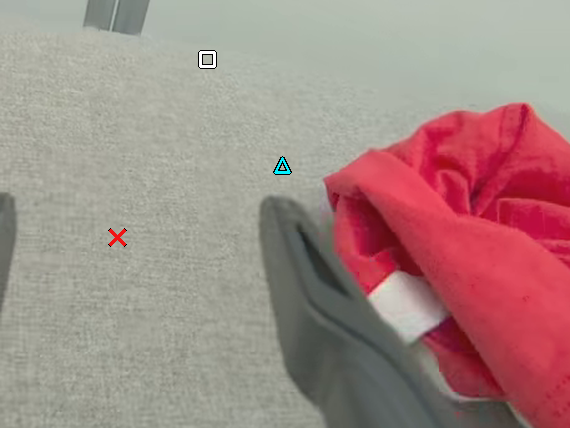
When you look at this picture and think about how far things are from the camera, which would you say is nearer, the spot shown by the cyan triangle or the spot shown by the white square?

It looks like the spot shown by the cyan triangle is nearer.

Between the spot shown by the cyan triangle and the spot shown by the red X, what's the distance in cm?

It's about 11.4 cm.

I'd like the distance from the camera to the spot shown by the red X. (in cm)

It's about 23.8 cm away.

